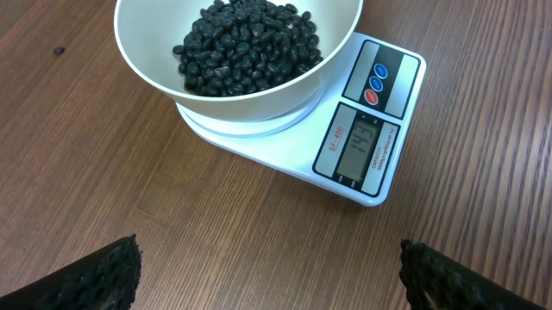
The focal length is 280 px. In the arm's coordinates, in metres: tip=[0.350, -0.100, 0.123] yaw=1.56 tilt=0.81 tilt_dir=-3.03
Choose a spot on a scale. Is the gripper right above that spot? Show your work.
Scale: at (371, 129)
Going straight down, the gripper lands at: (296, 256)
Error right in the image ≈ 0.065 m
Error up in the image ≈ 0.101 m
Image right, in the arm's axes = (cos(yaw), sin(yaw)) = (cos(1.56), sin(1.56)) = (0.011, 1.000)
Image up, in the arm's axes = (-sin(yaw), cos(yaw)) = (-1.000, 0.011)
Move = error right × image right + error up × image up = 0.065 × (0.011, 1.000) + 0.101 × (-1.000, 0.011) = (-0.100, 0.066) m
New position = tip + move = (0.350, -0.100) + (-0.100, 0.066) = (0.250, -0.034) m
Length of the move = √((-0.100)² + 0.066²) = 0.120 m
Lined up (within 0.02 m)? 0.120 ≥ 0.02, so no
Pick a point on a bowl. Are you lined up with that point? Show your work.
Bowl: at (147, 59)
Going straight down, the gripper lands at: (296, 256)
Error right in the image ≈ -0.102 m
Error up in the image ≈ 0.133 m
Image right, in the arm's axes = (cos(yaw), sin(yaw)) = (cos(1.56), sin(1.56)) = (0.011, 1.000)
Image up, in the arm's axes = (-sin(yaw), cos(yaw)) = (-1.000, 0.011)
Move = error right × image right + error up × image up = -0.102 × (0.011, 1.000) + 0.133 × (-1.000, 0.011) = (-0.134, -0.101) m
New position = tip + move = (0.350, -0.100) + (-0.134, -0.101) = (0.216, -0.201) m
Length of the move = √((-0.134)² + (-0.101)²) = 0.168 m
Lined up (within 0.02 m)? 0.168 ≥ 0.02, so no
